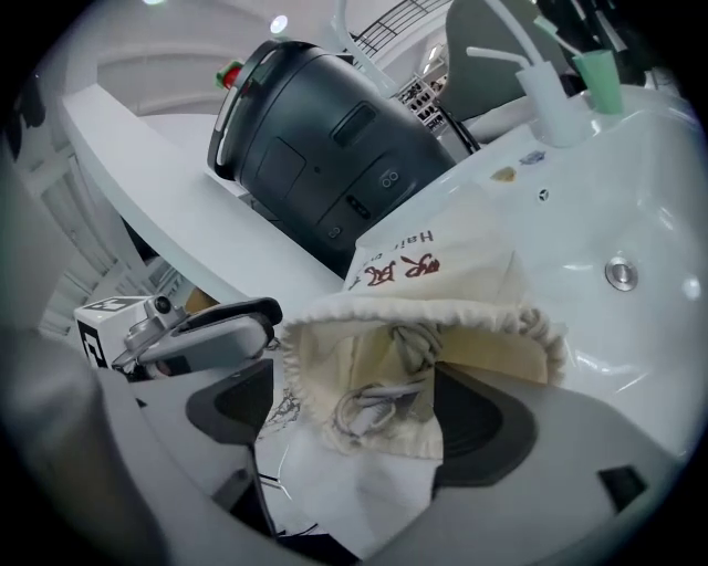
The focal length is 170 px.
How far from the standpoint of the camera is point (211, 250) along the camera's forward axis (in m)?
0.345

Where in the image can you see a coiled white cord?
[370,400]

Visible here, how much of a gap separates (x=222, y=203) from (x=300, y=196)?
24.1 centimetres

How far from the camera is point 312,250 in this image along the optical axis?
2.044ft

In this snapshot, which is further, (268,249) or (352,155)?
(268,249)

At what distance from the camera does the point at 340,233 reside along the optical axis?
542 millimetres

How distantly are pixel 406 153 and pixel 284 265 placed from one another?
0.457 m

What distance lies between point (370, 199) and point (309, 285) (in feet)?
1.032

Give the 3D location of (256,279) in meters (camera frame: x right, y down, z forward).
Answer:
(-0.256, -0.004, 0.404)

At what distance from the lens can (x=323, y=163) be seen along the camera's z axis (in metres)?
0.391

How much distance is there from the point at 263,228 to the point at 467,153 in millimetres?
851

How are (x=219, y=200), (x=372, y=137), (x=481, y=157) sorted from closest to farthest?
(x=481, y=157), (x=372, y=137), (x=219, y=200)

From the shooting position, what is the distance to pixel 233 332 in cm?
8.5

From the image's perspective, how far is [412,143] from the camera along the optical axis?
337 mm

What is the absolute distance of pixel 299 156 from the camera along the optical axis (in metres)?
0.385

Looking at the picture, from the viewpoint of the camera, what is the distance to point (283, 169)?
41.7 centimetres

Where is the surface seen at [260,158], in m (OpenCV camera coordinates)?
(-0.280, -0.370, 0.400)

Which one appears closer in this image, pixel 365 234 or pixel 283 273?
pixel 365 234
